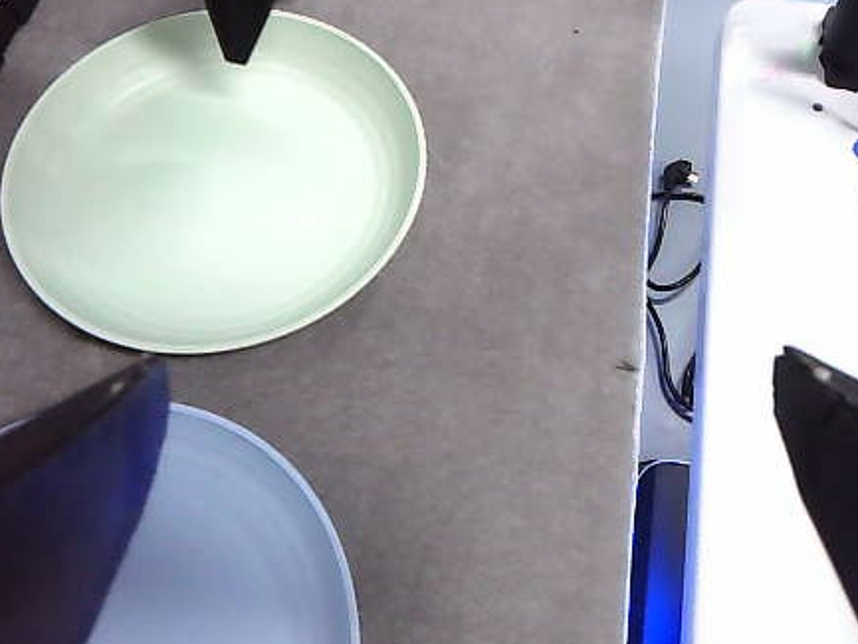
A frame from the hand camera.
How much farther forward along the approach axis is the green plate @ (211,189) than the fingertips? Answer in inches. Around 12.3 inches to go.
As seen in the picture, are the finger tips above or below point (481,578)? In the picture, the finger tips are above point (481,578).
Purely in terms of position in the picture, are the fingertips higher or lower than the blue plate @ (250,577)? In the picture, the fingertips appear higher than the blue plate @ (250,577).
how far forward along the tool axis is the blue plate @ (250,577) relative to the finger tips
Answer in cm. 16.5 centimetres along the approach axis.
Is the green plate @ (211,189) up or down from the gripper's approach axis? Move down.
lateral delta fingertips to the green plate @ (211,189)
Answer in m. 0.132 metres to the left, roughly.
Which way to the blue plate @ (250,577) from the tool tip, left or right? Left, no doubt.
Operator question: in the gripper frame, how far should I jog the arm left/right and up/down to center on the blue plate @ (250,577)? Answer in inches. It's 3.4 inches to the left and 7.5 inches down in the gripper's frame.
